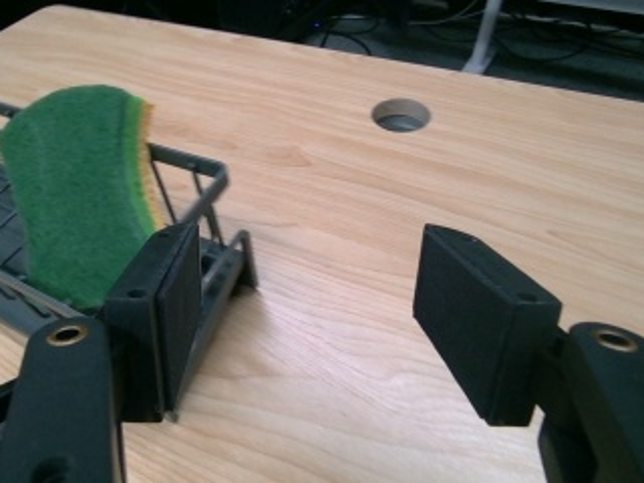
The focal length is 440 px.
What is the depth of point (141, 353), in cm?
7.2
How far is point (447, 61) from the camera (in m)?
1.58
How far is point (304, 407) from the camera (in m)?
0.23
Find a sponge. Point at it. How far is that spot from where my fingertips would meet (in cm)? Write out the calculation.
Where the fingertips would meet: at (307, 266), depth: about 11.2 cm
Sponge: at (73, 147), depth: about 19.6 cm
Forward = object depth - fingertip depth = 19.6 - 11.2 = 8.4 cm
Right of the fingertips: about -9.9 cm
Down from the fingertips: about -4.9 cm
Distance = sqrt(forward^2 + right^2 + down^2) = sqrt(8.4^2 + (-9.9)^2 + (-4.9)^2) = 13.9 cm
